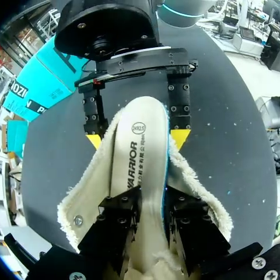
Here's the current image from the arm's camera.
Estimate the distance between the camera and the insole at x=138, y=152. No need to be exact. Reply in plain English. The insole at x=138, y=152 appears at a camera distance of 116 millimeters.
Estimate the distance between the camera and point x=66, y=73. No need to be exact. Reply in plain English. Point x=66, y=73 appears at a camera distance of 236 millimeters.
Estimate the distance between the camera and point x=192, y=117. No need to be exact. Reply in plain English. Point x=192, y=117 appears at a camera distance of 163 millimeters.
